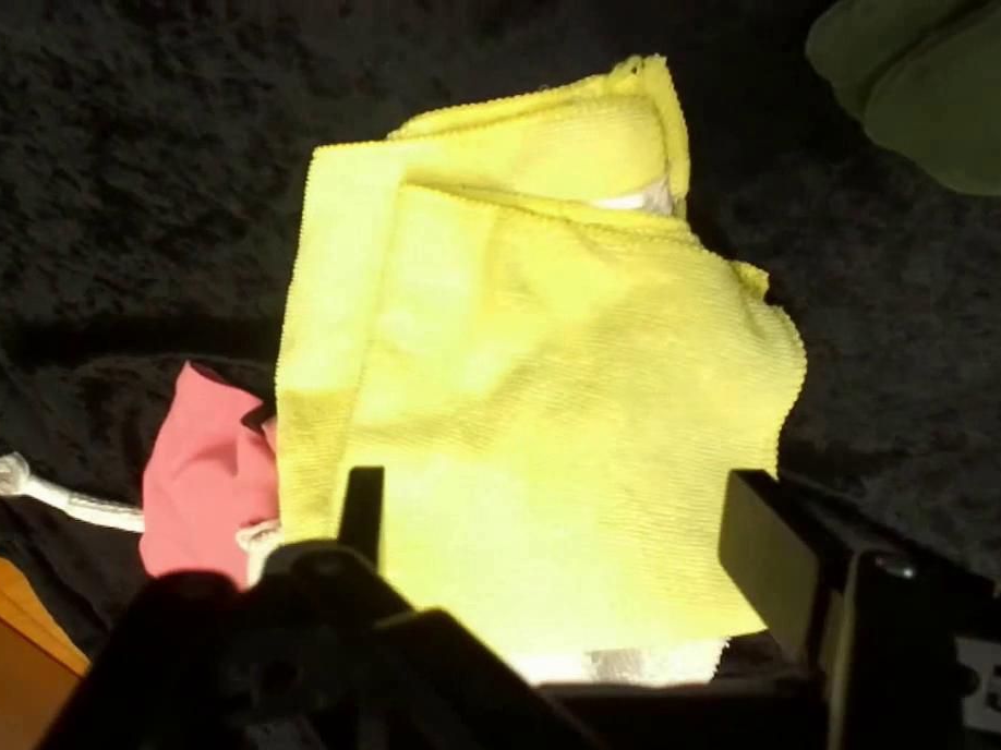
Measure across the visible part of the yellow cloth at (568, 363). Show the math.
True size ≈ 18.9 cm
Edge pixels: (285, 317), (795, 400)
Size in pixels = √((795 − 285)² + (400 − 317)²) = 517 px
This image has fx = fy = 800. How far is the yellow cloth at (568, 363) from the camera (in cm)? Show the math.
Distance = focal length × true size ÷ size in pixels = 800 × 18.9 ÷ 517 = 29.2 cm
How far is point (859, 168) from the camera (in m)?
0.258
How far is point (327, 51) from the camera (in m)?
0.274
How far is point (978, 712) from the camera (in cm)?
11.3
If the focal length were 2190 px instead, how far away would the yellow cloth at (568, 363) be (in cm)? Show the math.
Distance = focal length × true size ÷ size in pixels = 2190 × 18.9 ÷ 517 = 80.1 cm
